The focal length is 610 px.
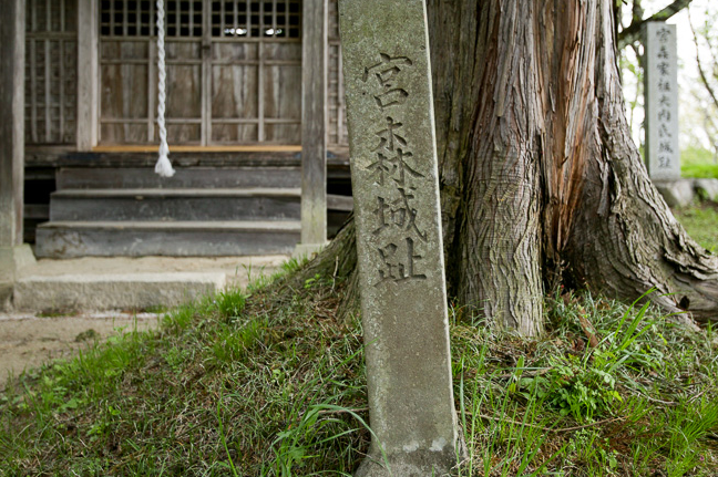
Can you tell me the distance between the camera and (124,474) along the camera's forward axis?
7.87ft

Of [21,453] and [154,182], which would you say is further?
[154,182]

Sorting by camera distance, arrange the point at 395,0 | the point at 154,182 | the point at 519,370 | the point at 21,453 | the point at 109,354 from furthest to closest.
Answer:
1. the point at 154,182
2. the point at 109,354
3. the point at 21,453
4. the point at 519,370
5. the point at 395,0

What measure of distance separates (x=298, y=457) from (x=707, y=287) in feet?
7.47

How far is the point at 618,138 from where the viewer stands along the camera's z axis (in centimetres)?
301

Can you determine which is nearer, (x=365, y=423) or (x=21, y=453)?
(x=365, y=423)

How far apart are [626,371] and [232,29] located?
682 centimetres

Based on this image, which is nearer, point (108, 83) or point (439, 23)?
point (439, 23)

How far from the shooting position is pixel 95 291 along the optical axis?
5234 mm

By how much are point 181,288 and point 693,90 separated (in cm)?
2430

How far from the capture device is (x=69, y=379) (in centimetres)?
340

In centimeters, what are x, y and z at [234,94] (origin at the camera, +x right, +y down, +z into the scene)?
(-157, -182, 775)

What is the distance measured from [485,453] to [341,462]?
49 centimetres

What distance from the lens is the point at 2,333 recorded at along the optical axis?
471 centimetres

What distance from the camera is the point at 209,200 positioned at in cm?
679

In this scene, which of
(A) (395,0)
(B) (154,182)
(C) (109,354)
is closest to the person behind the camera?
(A) (395,0)

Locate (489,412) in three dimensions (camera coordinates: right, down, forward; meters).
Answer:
(0.49, 0.65, 2.25)

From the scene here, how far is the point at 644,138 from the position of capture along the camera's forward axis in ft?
27.6

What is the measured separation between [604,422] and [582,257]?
39.5 inches

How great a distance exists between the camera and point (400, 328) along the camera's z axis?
1997 millimetres

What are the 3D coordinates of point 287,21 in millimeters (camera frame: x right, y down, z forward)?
(-885, -2702, 7570)

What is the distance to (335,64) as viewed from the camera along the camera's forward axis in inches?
298

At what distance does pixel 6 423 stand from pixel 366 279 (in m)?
2.30
